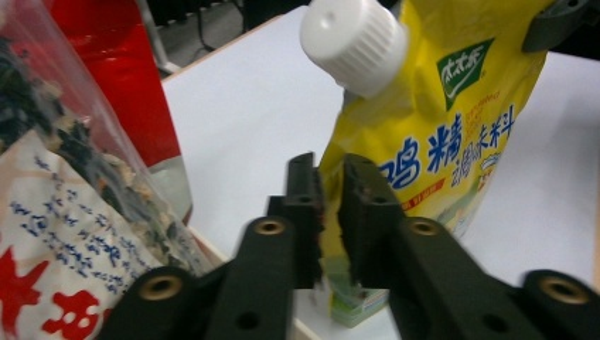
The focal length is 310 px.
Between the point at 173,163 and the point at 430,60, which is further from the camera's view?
the point at 173,163

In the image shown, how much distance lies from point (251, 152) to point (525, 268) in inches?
10.15

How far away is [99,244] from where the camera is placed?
9.4cm

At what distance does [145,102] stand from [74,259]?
0.251 ft

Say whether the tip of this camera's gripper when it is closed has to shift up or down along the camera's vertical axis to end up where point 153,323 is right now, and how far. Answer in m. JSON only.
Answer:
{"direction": "down", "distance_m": 0.018}

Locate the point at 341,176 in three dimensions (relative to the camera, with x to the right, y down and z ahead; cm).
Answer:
(1.4, 0.2, 10.6)

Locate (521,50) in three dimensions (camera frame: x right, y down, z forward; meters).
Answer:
(0.101, -0.055, 0.139)

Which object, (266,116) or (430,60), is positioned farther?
(266,116)

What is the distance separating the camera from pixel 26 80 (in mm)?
85

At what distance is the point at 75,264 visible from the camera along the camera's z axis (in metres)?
0.085

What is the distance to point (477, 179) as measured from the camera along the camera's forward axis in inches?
6.66

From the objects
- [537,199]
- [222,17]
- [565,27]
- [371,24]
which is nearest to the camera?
[371,24]

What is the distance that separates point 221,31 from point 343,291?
2.189 m

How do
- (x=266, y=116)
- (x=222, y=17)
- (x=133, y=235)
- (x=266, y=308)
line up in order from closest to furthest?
(x=266, y=308), (x=133, y=235), (x=266, y=116), (x=222, y=17)

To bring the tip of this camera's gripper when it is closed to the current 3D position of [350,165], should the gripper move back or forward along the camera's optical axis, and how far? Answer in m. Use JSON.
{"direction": "back", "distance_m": 0.018}

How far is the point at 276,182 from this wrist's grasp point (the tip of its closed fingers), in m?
0.185

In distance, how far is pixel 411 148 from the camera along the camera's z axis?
10.8cm

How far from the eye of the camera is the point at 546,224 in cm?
25.2

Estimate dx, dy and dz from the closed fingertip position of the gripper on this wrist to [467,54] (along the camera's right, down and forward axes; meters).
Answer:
(0.057, -0.053, 0.008)

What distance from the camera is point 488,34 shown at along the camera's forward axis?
12.2 centimetres

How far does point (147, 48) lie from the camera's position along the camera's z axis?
0.423 ft

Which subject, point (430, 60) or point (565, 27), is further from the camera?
point (565, 27)

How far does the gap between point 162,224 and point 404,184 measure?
0.100 meters

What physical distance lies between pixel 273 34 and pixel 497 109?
1.464 ft

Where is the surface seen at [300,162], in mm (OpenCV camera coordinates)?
(0, -3, 105)

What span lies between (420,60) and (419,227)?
0.174 feet

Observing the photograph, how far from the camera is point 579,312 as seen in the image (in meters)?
0.052
